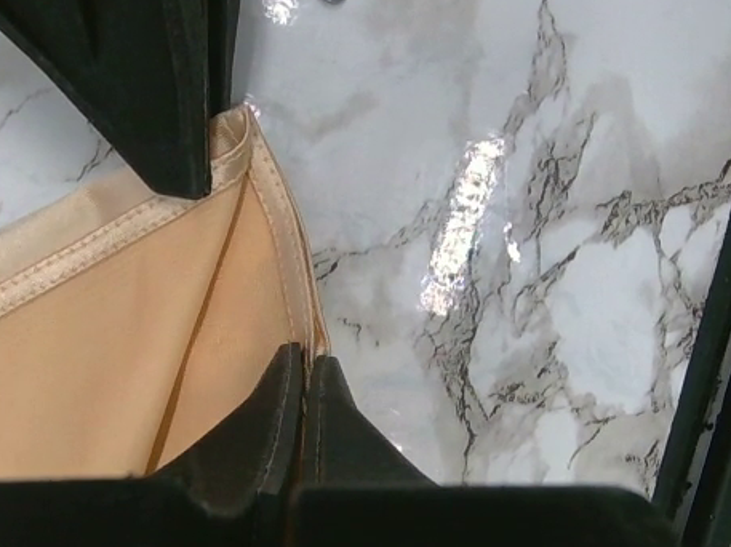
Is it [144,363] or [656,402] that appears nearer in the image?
[144,363]

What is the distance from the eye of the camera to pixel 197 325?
168mm

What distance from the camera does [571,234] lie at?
201 millimetres

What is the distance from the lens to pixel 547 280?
19.8 cm

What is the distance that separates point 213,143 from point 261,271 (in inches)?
1.43

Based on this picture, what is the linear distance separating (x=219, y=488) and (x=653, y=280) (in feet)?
0.567

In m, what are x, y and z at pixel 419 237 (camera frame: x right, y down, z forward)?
(0.016, -0.011, 0.192)

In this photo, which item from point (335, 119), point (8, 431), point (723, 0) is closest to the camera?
point (8, 431)

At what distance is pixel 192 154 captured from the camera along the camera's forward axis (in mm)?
140

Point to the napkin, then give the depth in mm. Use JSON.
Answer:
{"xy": [34, 367], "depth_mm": 160}

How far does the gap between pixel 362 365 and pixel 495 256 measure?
5.3 centimetres

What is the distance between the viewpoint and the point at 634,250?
0.204 m

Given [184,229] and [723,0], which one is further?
[723,0]

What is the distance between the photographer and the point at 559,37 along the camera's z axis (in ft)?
0.674

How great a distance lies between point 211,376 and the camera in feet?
0.541

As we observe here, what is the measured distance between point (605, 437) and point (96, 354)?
15.3 cm

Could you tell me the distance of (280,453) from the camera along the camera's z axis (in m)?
0.087

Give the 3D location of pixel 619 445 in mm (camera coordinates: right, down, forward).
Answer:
(80, 54, 198)
